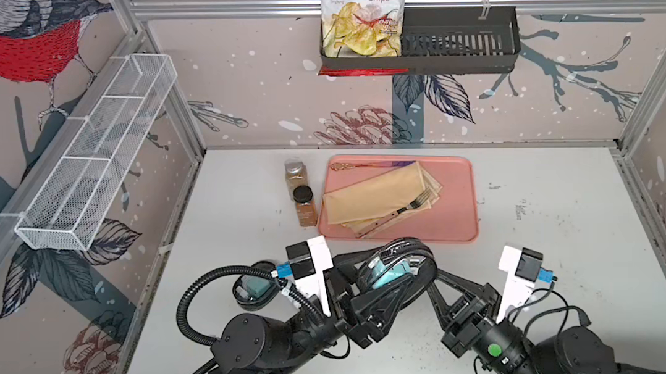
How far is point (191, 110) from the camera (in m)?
1.18
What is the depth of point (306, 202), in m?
1.01
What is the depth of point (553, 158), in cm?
121.2
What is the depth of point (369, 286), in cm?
53.0
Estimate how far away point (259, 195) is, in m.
1.15
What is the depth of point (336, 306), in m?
0.54
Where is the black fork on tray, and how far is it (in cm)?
(420, 199), 109.6 cm
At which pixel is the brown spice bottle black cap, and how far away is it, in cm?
(306, 207), 101.0 cm
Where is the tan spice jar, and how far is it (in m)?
(296, 175), 1.056 m
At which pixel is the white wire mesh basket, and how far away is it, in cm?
(105, 142), 81.4 cm
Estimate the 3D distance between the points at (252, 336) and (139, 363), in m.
0.56
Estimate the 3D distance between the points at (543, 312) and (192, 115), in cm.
103.1
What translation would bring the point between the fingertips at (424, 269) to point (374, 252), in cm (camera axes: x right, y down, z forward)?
-6.3, -2.0, 0.8
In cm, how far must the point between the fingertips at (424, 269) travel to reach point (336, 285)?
11.3
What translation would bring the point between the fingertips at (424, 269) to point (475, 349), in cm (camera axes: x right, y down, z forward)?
5.9, 9.0, -3.3
